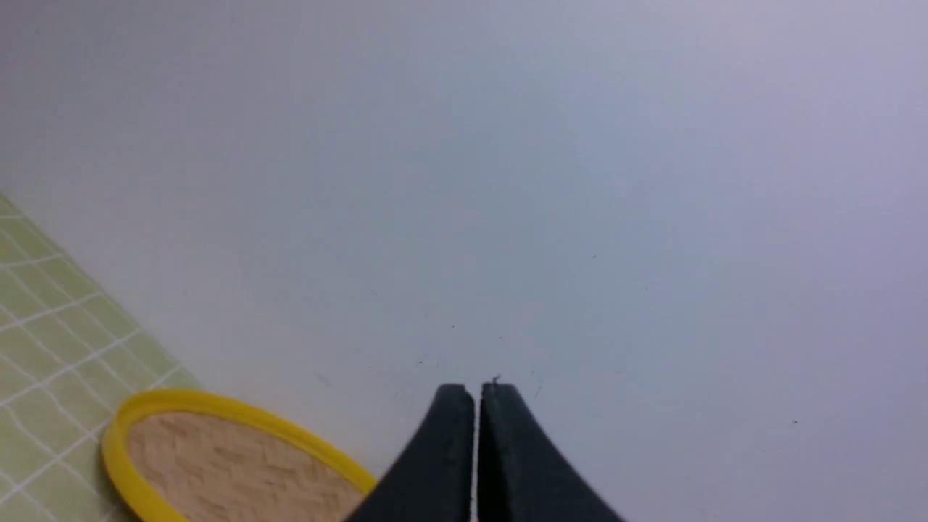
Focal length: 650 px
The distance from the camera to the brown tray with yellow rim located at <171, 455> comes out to 497 millimeters.
